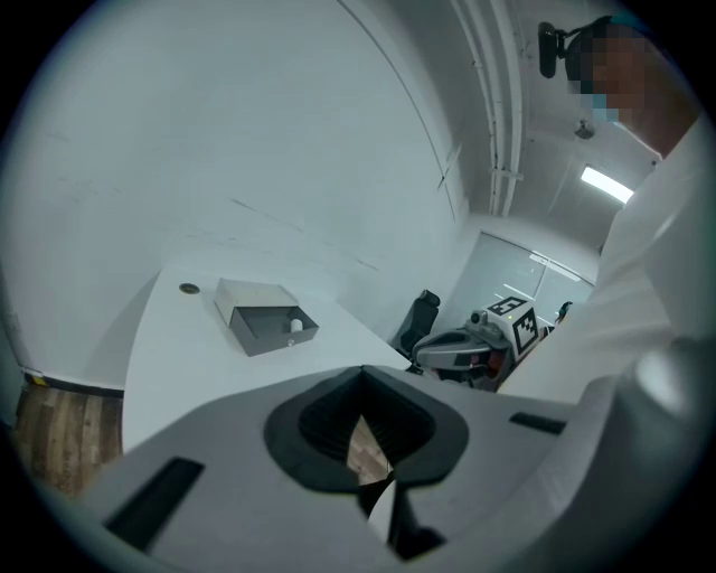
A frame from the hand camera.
How far do you reckon the box at pixel (269, 322) is from the point at (284, 138)?
639 millimeters.
Okay, the point at (425, 157) versus the box at pixel (269, 322): which one's closer to the camera?
The box at pixel (269, 322).
What distance is the point at (284, 138) from the camera at?
456 millimeters.
What's the z-distance of the point at (376, 255) from the camera?
1133 millimeters.
nearer the camera? the point at (280, 195) or the point at (357, 310)
The point at (280, 195).
Which lies at a shorter distance from the camera: the point at (337, 279) or the point at (498, 165)?
The point at (337, 279).
Give the 3D distance separating the point at (498, 165) and the point at (376, 255).
1629 millimeters.
